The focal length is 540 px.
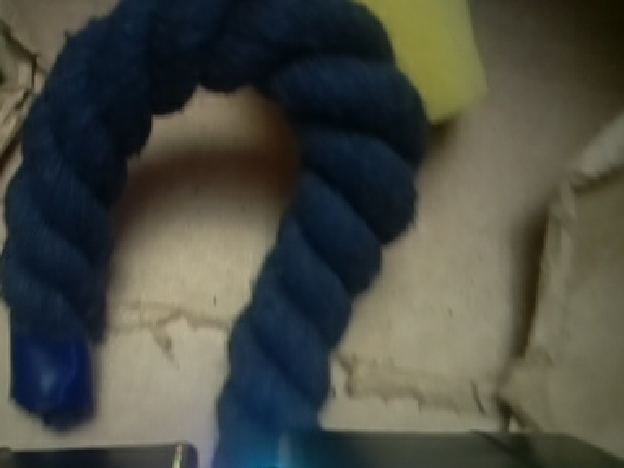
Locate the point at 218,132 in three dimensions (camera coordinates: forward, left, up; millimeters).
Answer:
(101, 17, 19)

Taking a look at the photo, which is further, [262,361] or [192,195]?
[192,195]

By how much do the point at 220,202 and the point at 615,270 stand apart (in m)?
0.071

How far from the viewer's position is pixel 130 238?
9.3 centimetres

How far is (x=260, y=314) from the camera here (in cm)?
7.6

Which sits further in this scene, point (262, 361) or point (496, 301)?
point (496, 301)

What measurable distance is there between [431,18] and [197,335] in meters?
0.062

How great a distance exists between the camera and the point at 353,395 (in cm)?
9.1

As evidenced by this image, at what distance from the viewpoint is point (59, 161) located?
0.226ft

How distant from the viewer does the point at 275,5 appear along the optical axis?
66 millimetres

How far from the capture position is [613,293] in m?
0.100

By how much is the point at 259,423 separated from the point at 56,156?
47 millimetres

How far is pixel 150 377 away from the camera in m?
0.086

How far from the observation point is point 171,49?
6.7cm

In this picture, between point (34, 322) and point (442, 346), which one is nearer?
point (34, 322)

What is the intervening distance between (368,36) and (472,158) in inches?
1.74

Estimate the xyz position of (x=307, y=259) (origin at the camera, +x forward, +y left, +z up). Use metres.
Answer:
(0.076, 0.000, -0.003)

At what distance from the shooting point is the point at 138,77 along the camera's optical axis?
67 mm

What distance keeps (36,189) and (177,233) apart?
0.096 feet

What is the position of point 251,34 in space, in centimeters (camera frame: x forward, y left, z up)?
(6.7, 0.7, 2.4)

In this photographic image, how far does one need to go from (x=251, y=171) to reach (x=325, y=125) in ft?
0.102
